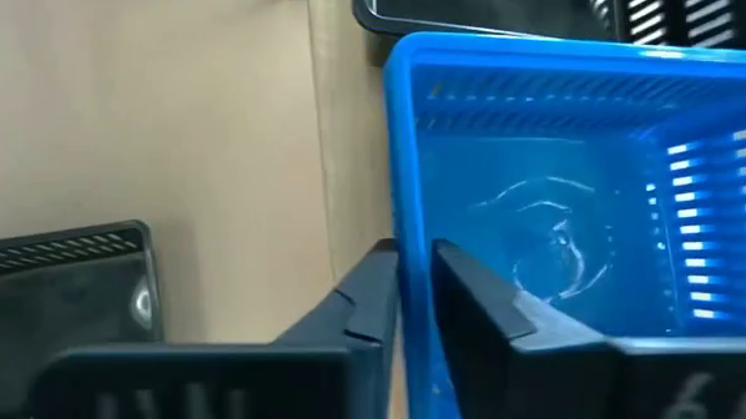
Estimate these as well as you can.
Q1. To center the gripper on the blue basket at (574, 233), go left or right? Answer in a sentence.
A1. The side of the gripper that the blue basket at (574, 233) is on is the right.

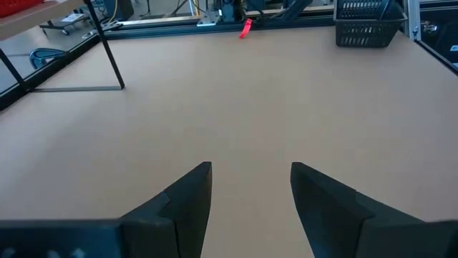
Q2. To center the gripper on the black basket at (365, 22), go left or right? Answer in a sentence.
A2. The side of the gripper that the black basket at (365, 22) is on is the right.

